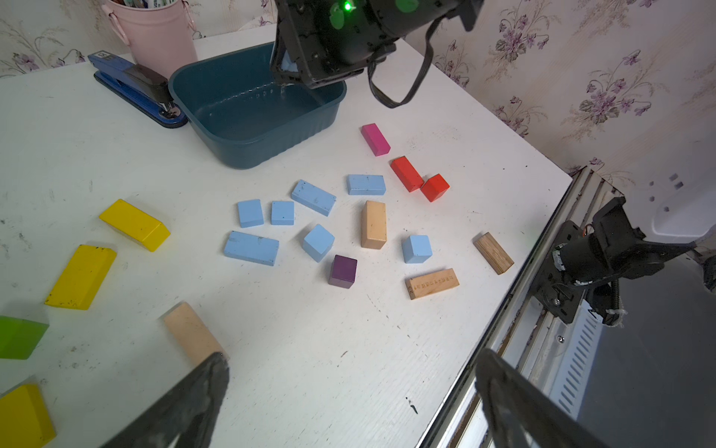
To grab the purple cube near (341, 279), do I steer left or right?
Left, judging by the image.
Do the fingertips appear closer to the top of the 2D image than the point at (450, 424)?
Yes.
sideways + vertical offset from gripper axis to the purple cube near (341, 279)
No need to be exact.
Go 2 cm to the left and 11 cm down.
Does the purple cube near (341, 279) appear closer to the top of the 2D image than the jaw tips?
Yes.
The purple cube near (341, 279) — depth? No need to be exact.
Depth: 31 cm.
